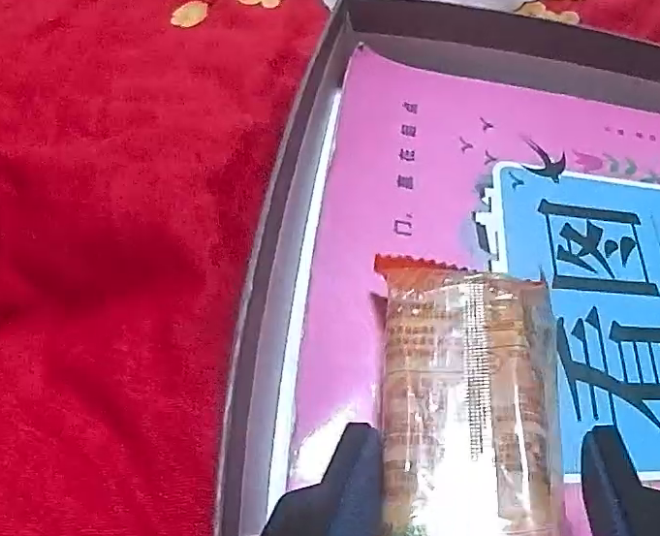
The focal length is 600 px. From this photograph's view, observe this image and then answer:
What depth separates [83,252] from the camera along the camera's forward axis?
177 millimetres

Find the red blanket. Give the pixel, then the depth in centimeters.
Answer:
[15,204], 18.4 centimeters

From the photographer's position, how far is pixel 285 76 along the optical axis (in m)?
0.23

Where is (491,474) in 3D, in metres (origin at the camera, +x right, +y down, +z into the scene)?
(0.032, 0.043, 0.114)

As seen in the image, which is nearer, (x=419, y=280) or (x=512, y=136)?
(x=419, y=280)

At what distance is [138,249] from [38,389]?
5.1 centimetres

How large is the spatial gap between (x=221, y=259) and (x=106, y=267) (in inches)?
1.48

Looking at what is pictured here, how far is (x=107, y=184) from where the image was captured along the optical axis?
188mm

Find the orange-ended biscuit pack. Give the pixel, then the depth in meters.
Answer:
(468, 457), 0.117 meters

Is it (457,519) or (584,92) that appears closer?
(457,519)

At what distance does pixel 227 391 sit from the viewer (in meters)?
0.12

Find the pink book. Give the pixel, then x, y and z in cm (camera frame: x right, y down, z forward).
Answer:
(597, 195), at (9.5, -2.7, 19.9)

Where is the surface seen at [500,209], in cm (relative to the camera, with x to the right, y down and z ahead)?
(5.6, -2.0, 19.3)

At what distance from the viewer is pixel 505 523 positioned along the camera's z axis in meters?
0.11

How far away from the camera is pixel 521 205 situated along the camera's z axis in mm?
195

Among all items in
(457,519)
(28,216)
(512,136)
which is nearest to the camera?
(457,519)

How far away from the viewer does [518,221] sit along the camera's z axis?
0.19 meters

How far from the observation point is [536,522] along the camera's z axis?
0.352 feet

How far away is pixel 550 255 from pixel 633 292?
3.0cm

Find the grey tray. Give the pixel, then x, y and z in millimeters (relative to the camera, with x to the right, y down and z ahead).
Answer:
(297,166), at (-11, -30, 179)

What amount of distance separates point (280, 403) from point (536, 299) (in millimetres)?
71
